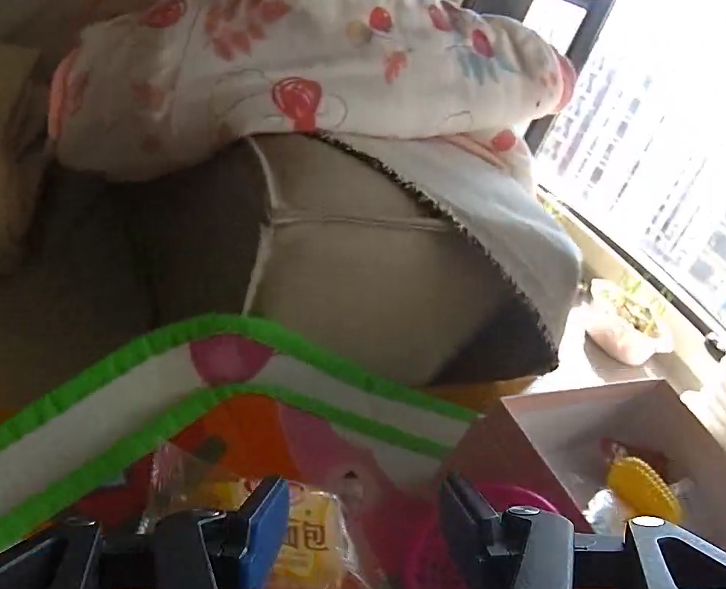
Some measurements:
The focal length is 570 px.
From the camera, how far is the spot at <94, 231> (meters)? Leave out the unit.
0.508
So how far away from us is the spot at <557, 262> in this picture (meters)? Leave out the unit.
0.343
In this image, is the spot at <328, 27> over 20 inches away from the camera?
no
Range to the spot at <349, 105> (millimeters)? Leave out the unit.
329
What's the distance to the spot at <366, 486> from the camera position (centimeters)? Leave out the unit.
29.1
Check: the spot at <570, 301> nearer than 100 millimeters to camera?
no
